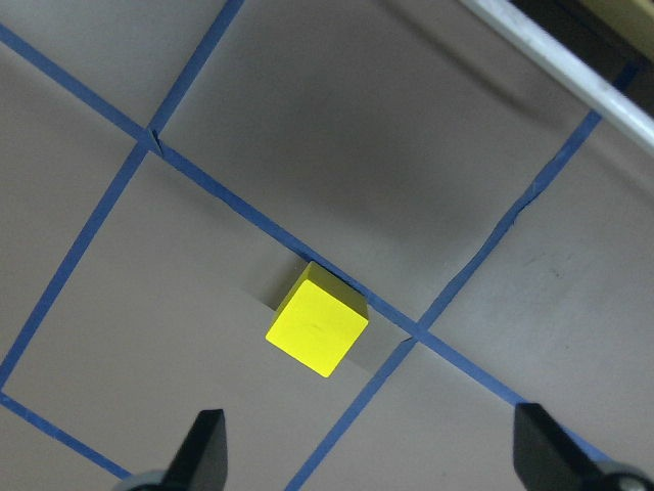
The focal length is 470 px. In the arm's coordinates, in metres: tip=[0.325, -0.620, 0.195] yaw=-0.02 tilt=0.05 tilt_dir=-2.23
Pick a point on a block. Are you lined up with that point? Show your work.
Block: at (321, 317)
Spot straight below the gripper: (356, 286)
Gap right in the image ≈ -0.024 m
Gap up in the image ≈ -0.008 m
Image right, in the arm's axes = (cos(yaw), sin(yaw)) = (cos(-0.02), sin(-0.02)) = (1.000, -0.020)
Image up, in the arm's axes = (-sin(yaw), cos(yaw)) = (0.020, 1.000)
Move = gap right × image right + gap up × image up = -0.024 × (1.000, -0.020) + (-0.008) × (0.020, 1.000) = (-0.024, -0.008) m
Goal = tip + move = (0.325, -0.620) + (-0.024, -0.008) = (0.301, -0.628) m
Distance to move = √((-0.024)² + (-0.008)²) = 0.025 m
Lined up (within 0.02 m)? 0.025 ≥ 0.02, so no
